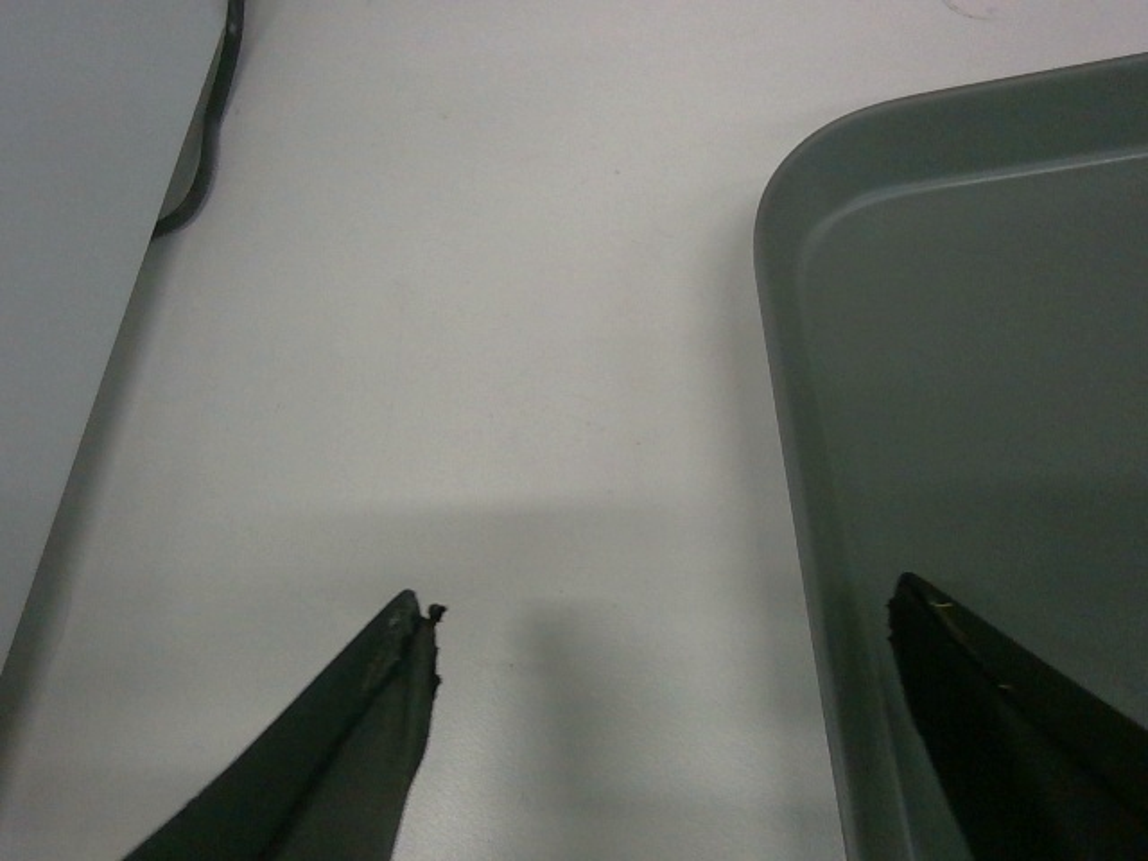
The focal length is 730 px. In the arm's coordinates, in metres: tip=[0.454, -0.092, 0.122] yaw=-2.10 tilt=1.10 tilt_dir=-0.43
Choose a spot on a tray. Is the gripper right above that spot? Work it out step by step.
Tray: at (969, 357)
Going straight down, the gripper lands at: (667, 657)
Error right in the picture ~ 0.059 m
Error up in the picture ~ 0.047 m
Picture right, in the arm's axes = (cos(yaw), sin(yaw)) = (cos(-2.10), sin(-2.10)) = (-0.505, -0.863)
Picture up, in the arm's axes = (-sin(yaw), cos(yaw)) = (0.863, -0.505)
Move = error right * picture right + error up * picture up = 0.059 * (-0.505, -0.863) + 0.047 * (0.863, -0.505) = (0.011, -0.075) m
Goal = tip + move = (0.454, -0.092) + (0.011, -0.075) = (0.465, -0.167) m
Length of the move = sqrt(0.011**2 + (-0.075)**2) = 0.076 m
Lined up (within 0.02 m)? 0.076 >= 0.02, so no
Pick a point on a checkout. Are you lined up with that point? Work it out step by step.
Checkout: at (503, 323)
Going straight down, the gripper lands at: (667, 657)
Error right in the picture ~ -0.031 m
Error up in the picture ~ 0.077 m
Picture right, in the arm's axes = (cos(yaw), sin(yaw)) = (cos(-2.10), sin(-2.10)) = (-0.505, -0.863)
Picture up, in the arm's axes = (-sin(yaw), cos(yaw)) = (0.863, -0.505)
Move = error right * picture right + error up * picture up = -0.031 * (-0.505, -0.863) + 0.077 * (0.863, -0.505) = (0.082, -0.012) m
Goal = tip + move = (0.454, -0.092) + (0.082, -0.012) = (0.536, -0.104) m
Length of the move = sqrt(0.082**2 + (-0.012)**2) = 0.083 m
Lined up (within 0.02 m)? 0.083 >= 0.02, so no
